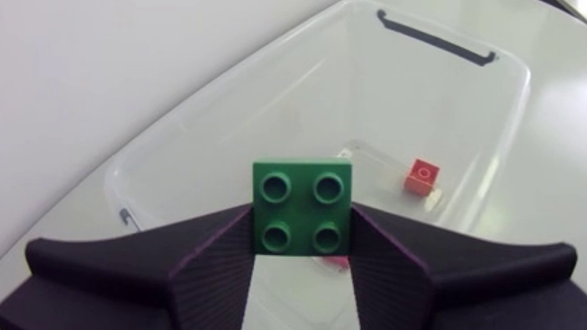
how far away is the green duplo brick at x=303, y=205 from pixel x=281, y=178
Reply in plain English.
It comes to 1.2 cm.
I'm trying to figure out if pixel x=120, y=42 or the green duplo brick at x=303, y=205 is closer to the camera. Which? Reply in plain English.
The green duplo brick at x=303, y=205 is closer.
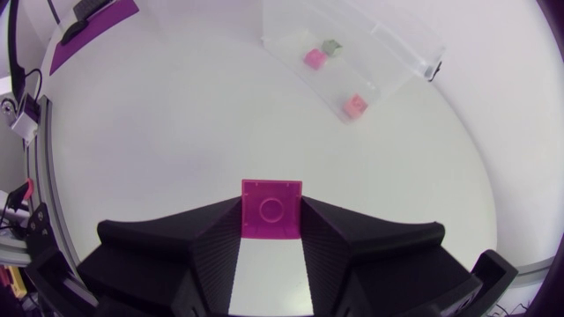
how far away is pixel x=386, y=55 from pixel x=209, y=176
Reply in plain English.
It comes to 25.2 cm.
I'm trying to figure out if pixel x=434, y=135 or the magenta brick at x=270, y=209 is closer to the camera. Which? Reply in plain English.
The magenta brick at x=270, y=209 is closer.
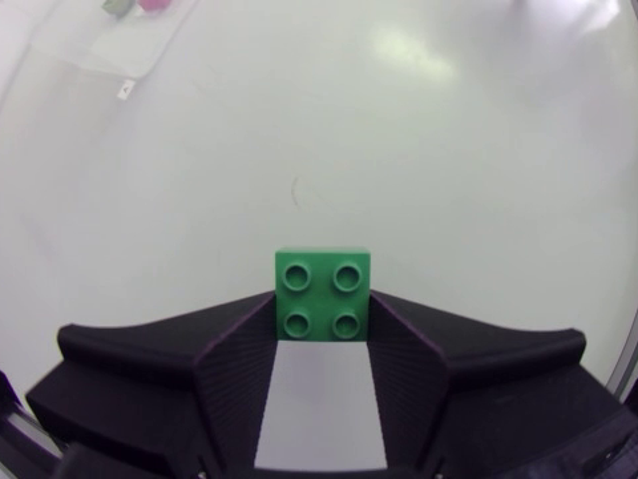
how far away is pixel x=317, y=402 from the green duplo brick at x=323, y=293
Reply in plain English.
It comes to 12.0 cm.
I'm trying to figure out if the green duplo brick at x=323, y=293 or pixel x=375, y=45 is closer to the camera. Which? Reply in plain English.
The green duplo brick at x=323, y=293 is closer.
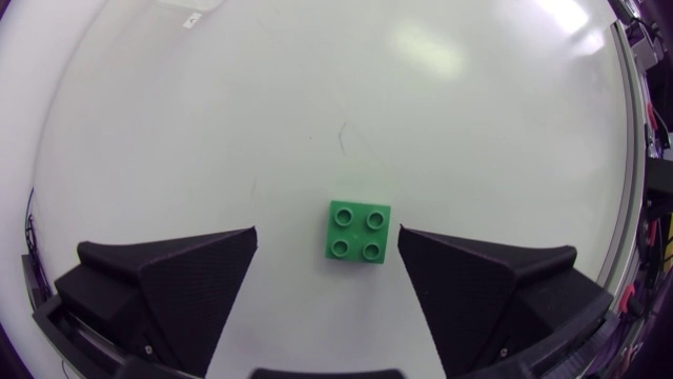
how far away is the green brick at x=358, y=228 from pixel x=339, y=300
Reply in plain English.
It comes to 5.4 cm.
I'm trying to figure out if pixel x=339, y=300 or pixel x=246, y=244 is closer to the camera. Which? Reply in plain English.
Pixel x=246, y=244 is closer.
